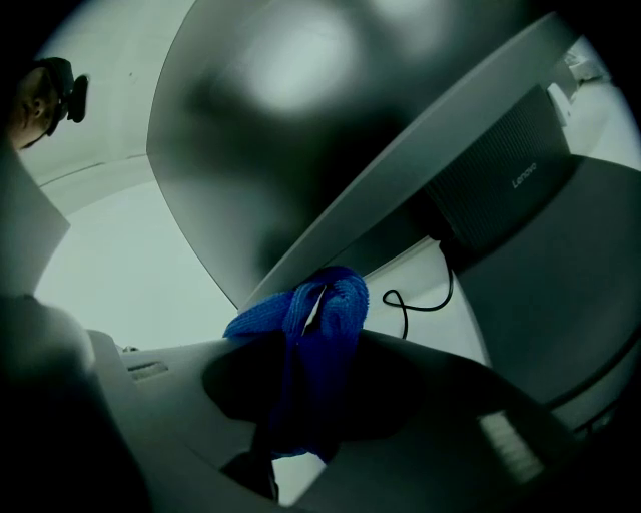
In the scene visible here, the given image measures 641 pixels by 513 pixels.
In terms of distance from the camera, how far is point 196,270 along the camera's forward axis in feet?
2.961

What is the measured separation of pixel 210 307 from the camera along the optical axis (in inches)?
32.74

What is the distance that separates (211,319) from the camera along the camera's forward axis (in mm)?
800
